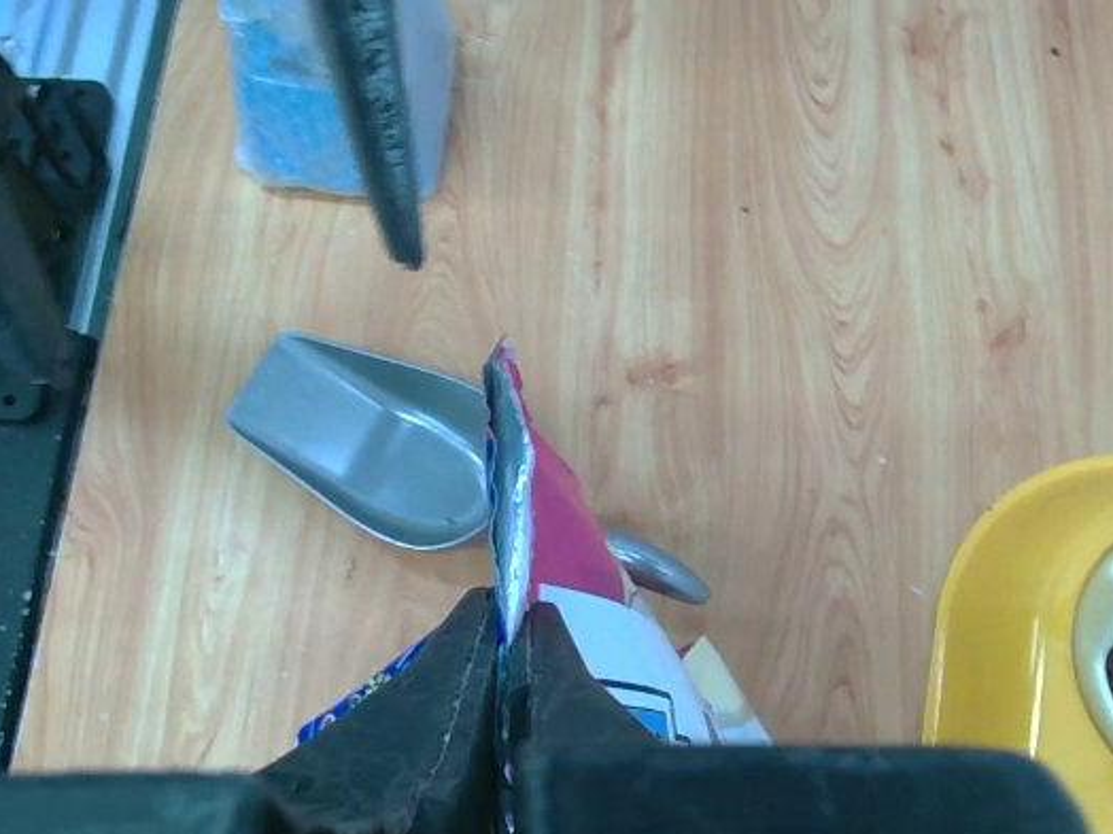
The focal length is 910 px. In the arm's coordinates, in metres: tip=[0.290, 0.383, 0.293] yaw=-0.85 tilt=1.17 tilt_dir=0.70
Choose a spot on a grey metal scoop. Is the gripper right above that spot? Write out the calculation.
Grey metal scoop: at (366, 423)
Spot straight below the gripper: (514, 722)
Offset right in the image ≈ -0.071 m
Offset up in the image ≈ 0.138 m
Image right, in the arm's axes = (cos(yaw), sin(yaw)) = (cos(-0.85), sin(-0.85)) = (0.660, -0.751)
Image up, in the arm's axes = (-sin(yaw), cos(yaw)) = (0.751, 0.660)
Move = offset right × image right + offset up × image up = -0.071 × (0.660, -0.751) + 0.138 × (0.751, 0.660) = (0.057, 0.144) m
Target = tip + move = (0.290, 0.383) + (0.057, 0.144) = (0.347, 0.527) m
Length of the move = √(0.057² + 0.144²) = 0.155 m
Lined up (within 0.02 m)? 0.155 ≥ 0.02, so no
